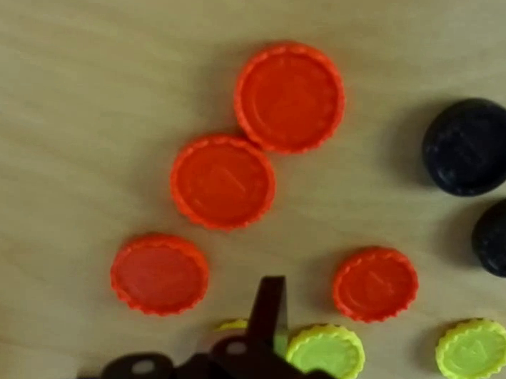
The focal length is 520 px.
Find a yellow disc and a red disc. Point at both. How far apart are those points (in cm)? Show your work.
Yellow disc: at (474, 350), depth ≈ 21.8 cm
Red disc: at (376, 284), depth ≈ 19.3 cm
Difference in the image plane ≈ 5.3 cm
Depth difference = 21.8 - 19.3 = 2.5 cm
Distance = √(difference in the image plane² + depth difference²) = √(5.3² + 2.5²) = 5.9 cm
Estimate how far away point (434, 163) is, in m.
0.165
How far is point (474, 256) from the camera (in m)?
0.196
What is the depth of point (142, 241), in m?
0.172
